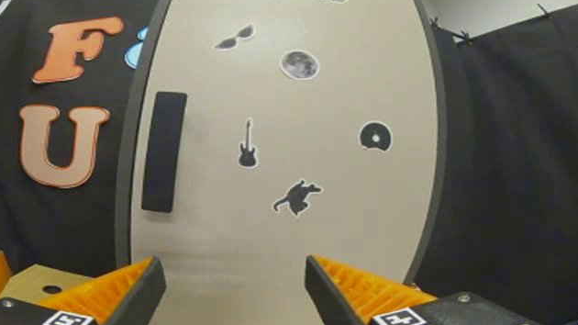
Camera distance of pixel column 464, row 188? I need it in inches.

Pixel column 464, row 188 sits about 38.5 inches away.

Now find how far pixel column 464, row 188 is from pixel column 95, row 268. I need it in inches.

52.3 inches

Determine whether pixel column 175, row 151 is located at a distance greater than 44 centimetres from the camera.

No

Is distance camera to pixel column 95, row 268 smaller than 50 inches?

Yes

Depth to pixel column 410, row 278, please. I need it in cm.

36.2 centimetres, roughly.

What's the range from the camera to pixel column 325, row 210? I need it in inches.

Maybe 13.0 inches.

